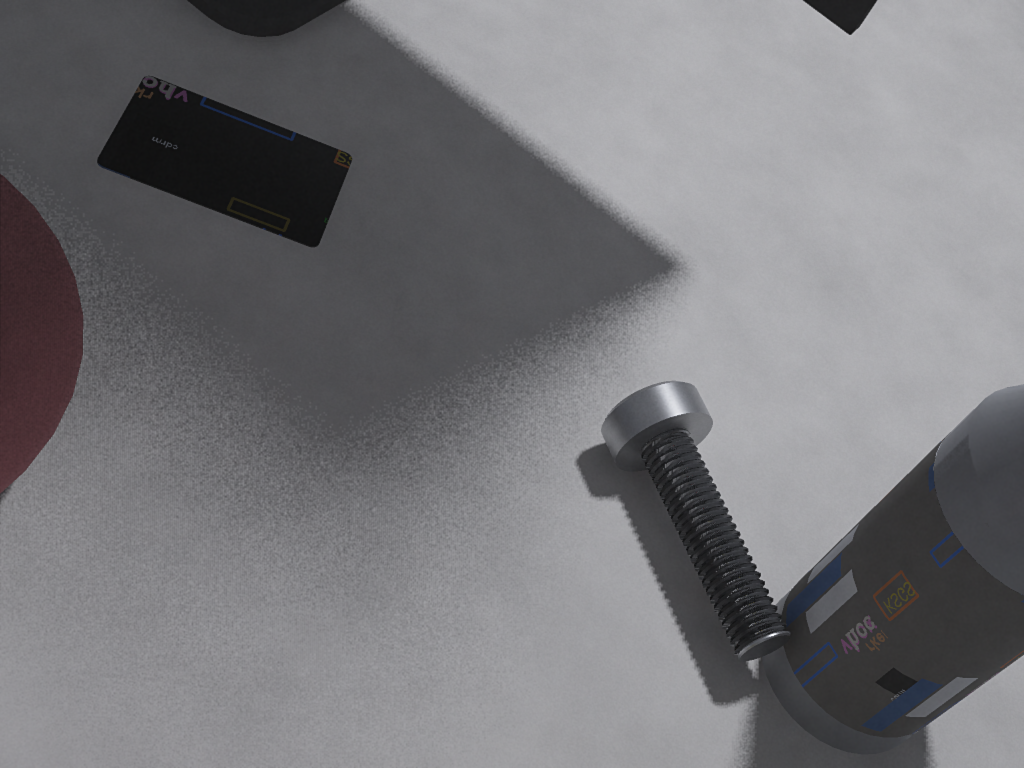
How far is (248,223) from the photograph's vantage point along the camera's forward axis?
540 millimetres

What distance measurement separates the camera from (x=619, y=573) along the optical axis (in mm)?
505

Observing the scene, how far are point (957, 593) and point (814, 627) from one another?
65mm

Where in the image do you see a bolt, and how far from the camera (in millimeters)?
(695, 507), 498 millimeters

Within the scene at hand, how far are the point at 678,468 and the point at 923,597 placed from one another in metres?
0.105

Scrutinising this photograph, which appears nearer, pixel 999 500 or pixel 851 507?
pixel 999 500

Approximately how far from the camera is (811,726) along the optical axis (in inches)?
19.27

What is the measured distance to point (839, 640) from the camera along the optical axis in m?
0.464

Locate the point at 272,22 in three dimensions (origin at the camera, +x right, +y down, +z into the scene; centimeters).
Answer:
(-9.8, -14.8, 59.5)

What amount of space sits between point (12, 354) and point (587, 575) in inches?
7.96

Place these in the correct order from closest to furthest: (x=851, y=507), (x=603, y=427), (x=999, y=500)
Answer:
(x=999, y=500) < (x=603, y=427) < (x=851, y=507)

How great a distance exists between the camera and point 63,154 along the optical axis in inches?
20.88

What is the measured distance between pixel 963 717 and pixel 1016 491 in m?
0.153

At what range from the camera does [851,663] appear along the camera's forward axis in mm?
462

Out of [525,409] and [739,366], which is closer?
[525,409]

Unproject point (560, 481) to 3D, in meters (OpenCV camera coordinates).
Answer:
(0.017, 0.035, 0.519)

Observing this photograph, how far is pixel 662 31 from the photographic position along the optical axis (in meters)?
0.696

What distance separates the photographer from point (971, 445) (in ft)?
1.343
